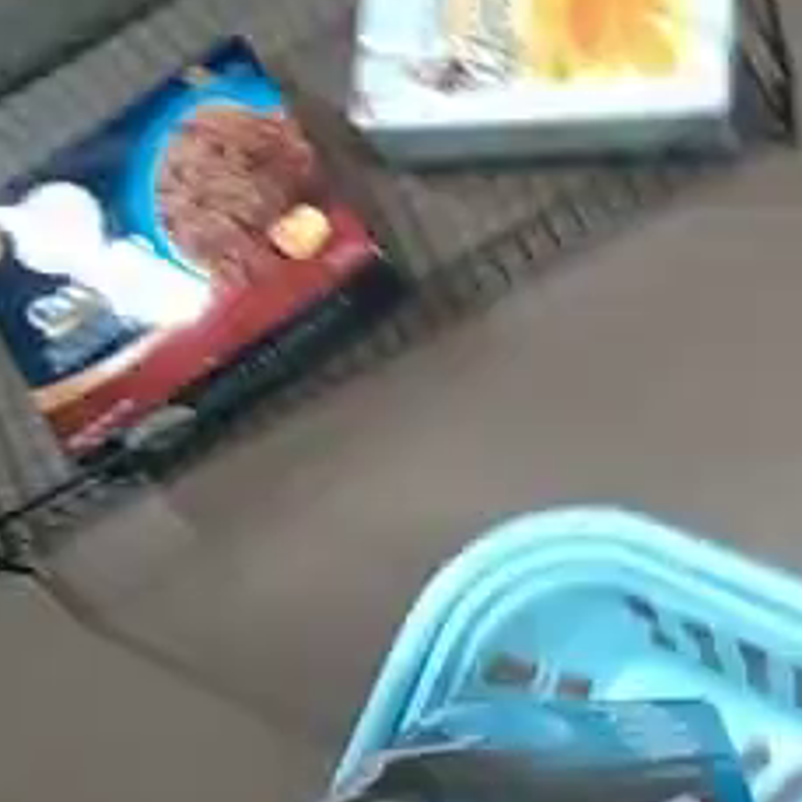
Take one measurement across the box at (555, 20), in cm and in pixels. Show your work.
True span ~ 16.0 cm
Opposite edges: (358, 31), (732, 12)
Span in the image = sqrt((732 - 358)**2 + (31 - 12)**2) = 374 px
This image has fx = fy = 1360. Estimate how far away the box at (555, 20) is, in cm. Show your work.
Distance from the camera = focal length * true span / span in the image = 1360 * 16.0 / 374 = 58.2 cm
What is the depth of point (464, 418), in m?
0.594
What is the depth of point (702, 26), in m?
0.539
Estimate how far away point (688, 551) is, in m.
0.387
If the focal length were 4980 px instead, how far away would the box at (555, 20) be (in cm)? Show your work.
Distance from the camera = focal length * true span / span in the image = 4980 * 16.0 / 374 = 213.0 cm
